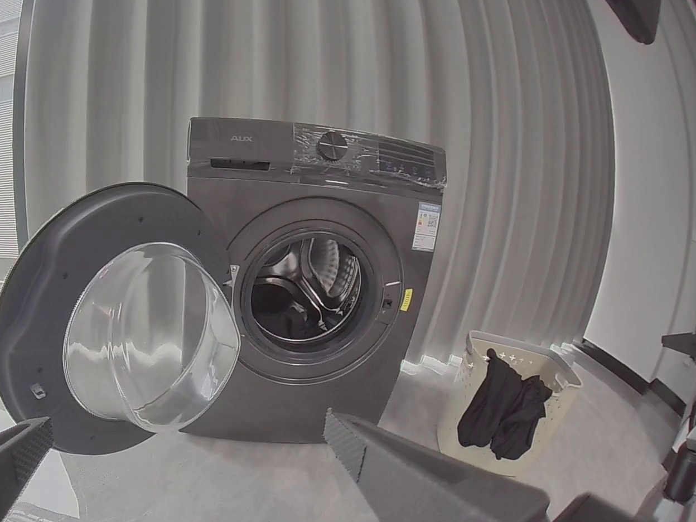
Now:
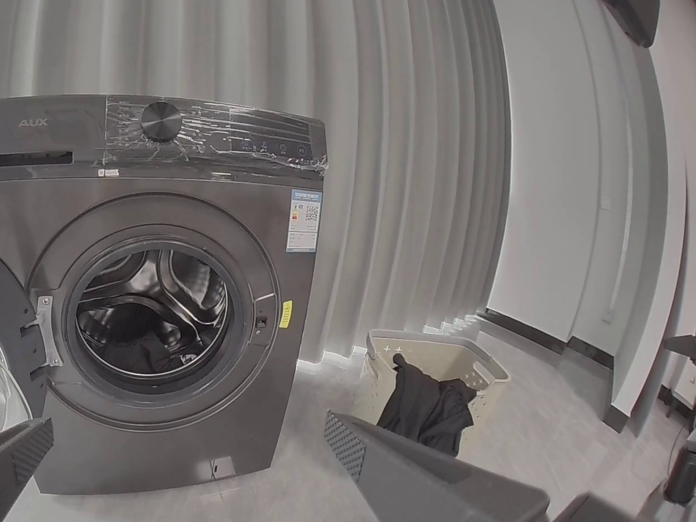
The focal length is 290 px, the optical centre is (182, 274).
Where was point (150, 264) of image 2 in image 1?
[292, 254]
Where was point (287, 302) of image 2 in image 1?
[408, 290]
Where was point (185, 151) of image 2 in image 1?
[347, 169]
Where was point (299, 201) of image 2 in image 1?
[424, 211]
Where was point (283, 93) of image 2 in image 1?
[406, 113]
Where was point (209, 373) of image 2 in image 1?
[341, 341]
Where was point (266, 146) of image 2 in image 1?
[403, 168]
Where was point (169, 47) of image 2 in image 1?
[308, 69]
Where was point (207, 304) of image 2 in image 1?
[333, 293]
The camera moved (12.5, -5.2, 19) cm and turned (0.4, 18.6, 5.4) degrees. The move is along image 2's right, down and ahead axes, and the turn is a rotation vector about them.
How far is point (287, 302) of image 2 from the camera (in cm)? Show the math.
Match in image 1: (408, 290)
Lens distortion: too large to triangulate
Estimated depth ≈ 52.5 cm
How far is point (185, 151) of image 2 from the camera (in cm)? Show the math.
Match in image 1: (347, 169)
Lens distortion: too large to triangulate
Estimated depth ≈ 40.6 cm
